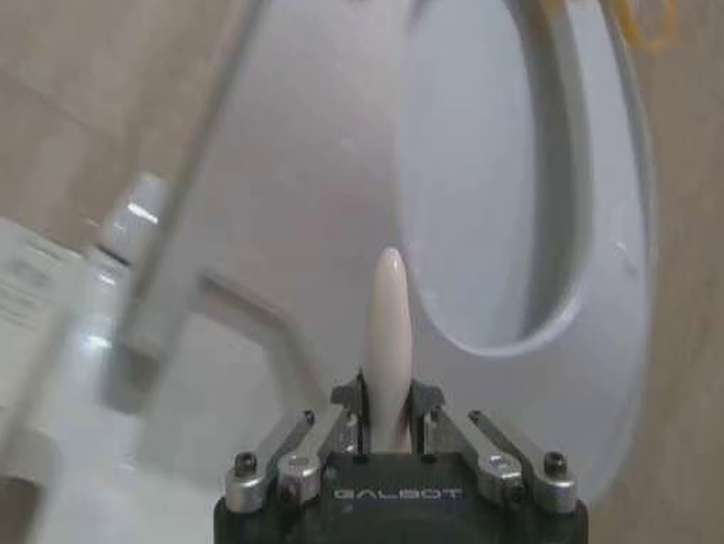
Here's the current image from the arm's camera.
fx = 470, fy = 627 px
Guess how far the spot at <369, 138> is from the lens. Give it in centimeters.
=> 28.2 centimeters
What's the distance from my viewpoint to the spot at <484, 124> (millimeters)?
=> 422 millimeters
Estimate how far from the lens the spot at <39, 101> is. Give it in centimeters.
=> 50.9 centimeters
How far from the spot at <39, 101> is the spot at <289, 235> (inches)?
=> 16.0 inches
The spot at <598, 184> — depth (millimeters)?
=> 403 millimeters
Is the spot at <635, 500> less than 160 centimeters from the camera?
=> yes
